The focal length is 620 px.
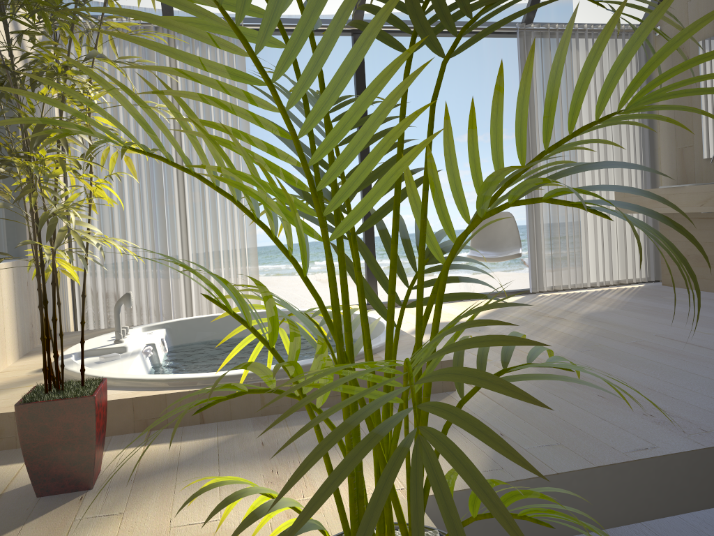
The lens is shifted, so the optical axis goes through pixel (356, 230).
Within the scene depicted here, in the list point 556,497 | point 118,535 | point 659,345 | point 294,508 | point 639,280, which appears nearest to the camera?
point 294,508

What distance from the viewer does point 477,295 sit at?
3.21ft

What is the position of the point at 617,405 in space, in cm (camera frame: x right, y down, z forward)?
(91, 61, 215)

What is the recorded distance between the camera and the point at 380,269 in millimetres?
995

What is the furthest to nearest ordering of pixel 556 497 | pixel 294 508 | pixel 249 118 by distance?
pixel 556 497, pixel 294 508, pixel 249 118

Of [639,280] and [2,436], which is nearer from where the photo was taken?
[2,436]

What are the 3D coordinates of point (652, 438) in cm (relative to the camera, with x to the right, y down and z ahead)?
(88, 62, 184)

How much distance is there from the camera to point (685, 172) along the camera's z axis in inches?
190

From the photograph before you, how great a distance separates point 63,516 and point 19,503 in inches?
7.1

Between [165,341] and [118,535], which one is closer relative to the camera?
[118,535]

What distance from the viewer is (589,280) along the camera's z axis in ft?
16.0

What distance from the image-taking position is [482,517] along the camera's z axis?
730 millimetres

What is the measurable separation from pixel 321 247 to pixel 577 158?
34.1 ft

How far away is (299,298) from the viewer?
584 inches

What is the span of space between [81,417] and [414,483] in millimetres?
1456

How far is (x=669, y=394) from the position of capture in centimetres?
223

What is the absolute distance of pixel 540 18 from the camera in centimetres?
1479

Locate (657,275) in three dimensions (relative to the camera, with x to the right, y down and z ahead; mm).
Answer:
(2462, 364, 5062)

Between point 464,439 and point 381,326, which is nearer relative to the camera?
point 464,439

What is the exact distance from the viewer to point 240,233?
14.1 ft

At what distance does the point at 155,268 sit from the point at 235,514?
2848mm

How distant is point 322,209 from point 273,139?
559 inches

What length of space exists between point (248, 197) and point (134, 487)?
1.29 metres
